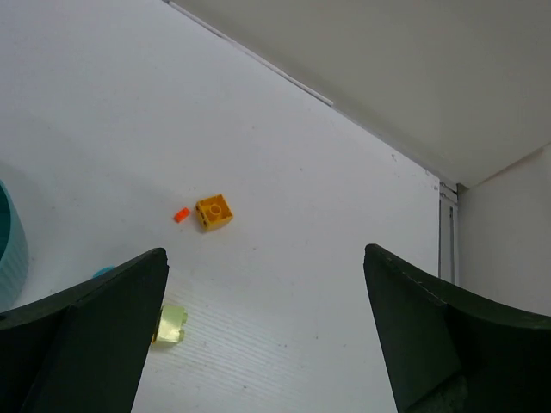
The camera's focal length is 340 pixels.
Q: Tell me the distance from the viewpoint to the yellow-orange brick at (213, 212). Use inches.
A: 15.3 inches
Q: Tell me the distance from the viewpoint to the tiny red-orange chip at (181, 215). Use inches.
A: 14.7 inches
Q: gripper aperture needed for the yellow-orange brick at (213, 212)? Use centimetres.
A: 3.8 centimetres
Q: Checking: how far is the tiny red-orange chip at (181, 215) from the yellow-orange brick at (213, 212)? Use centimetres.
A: 3.7 centimetres
